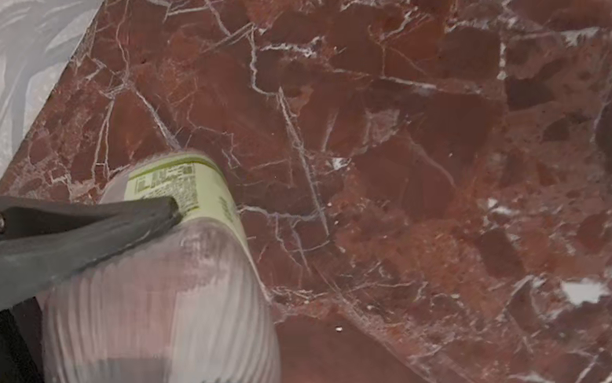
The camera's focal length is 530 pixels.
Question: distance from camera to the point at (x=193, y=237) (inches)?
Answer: 5.9in.

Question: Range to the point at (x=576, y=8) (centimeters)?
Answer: 44.2cm.

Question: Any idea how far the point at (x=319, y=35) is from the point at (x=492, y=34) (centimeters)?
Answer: 13.1cm.

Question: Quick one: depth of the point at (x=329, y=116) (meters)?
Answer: 0.471m.

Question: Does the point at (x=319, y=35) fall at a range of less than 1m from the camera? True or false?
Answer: True.

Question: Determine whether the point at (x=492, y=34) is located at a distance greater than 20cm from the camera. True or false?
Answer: True.

